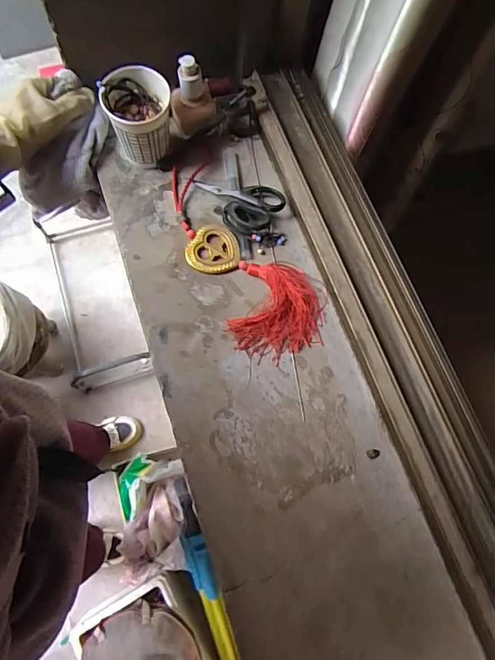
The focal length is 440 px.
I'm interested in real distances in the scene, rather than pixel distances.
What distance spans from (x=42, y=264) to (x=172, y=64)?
4.125 ft

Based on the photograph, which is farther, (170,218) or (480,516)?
(170,218)

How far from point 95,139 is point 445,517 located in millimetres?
534

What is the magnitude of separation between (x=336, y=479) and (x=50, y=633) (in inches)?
12.86

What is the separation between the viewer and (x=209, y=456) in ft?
1.403

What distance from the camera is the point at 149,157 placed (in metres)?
0.505

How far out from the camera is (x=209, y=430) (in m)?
0.433

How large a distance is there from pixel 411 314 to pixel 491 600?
10.42 inches

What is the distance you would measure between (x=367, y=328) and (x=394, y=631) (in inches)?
10.79

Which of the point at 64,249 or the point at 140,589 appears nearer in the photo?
the point at 140,589

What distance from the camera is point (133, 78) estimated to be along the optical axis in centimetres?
47.4

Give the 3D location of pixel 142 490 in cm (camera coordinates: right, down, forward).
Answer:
(-28.5, 43.6, 120.4)

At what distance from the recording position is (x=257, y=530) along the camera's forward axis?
1.337 feet

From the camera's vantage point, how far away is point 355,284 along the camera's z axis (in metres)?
0.476

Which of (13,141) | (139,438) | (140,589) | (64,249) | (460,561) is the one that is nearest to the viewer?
(460,561)

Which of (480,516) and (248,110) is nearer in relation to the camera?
(480,516)

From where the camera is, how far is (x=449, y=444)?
424 mm

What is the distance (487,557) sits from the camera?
1.297 feet

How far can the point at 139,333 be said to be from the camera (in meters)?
1.483

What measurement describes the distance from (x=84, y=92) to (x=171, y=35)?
0.132 metres

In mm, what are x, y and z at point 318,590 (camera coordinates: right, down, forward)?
(63, 230, 392)

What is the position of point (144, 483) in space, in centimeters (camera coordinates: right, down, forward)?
(-28.1, 41.7, 120.6)

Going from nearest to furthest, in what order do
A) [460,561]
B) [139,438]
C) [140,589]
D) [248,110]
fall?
[460,561], [248,110], [140,589], [139,438]
